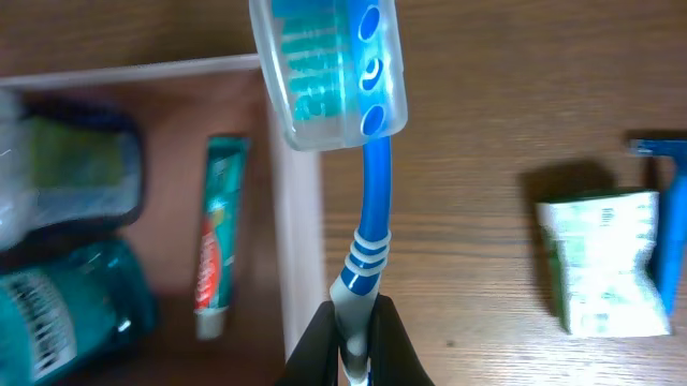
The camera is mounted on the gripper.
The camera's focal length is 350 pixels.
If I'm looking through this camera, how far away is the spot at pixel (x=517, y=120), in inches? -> Roughly 9.2 in from the viewpoint.
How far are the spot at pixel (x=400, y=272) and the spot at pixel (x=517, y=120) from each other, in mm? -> It's about 132 mm.
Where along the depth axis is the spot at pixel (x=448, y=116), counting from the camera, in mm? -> 240 mm from the camera.
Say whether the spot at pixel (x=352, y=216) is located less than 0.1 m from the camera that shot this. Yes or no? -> No
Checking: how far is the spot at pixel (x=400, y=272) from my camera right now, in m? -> Around 0.249 m.
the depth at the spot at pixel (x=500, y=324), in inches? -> That's 9.5 in.
